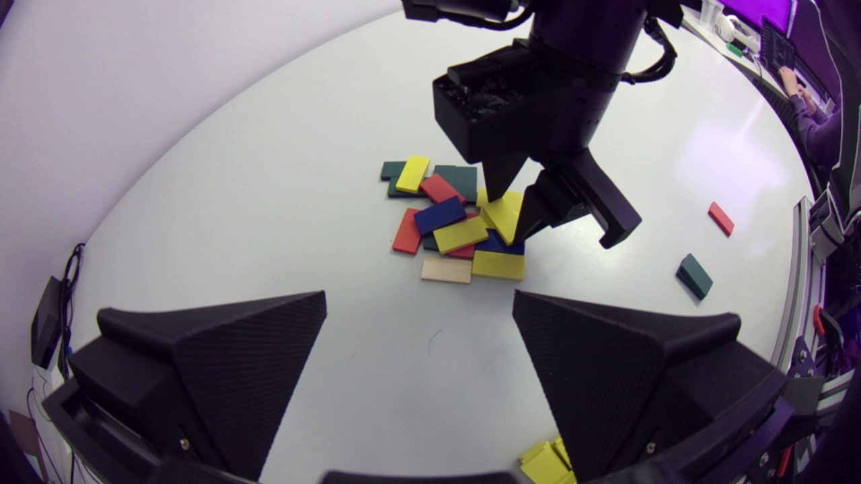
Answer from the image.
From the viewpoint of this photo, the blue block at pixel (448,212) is 257 mm away.
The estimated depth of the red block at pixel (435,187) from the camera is 279 mm.
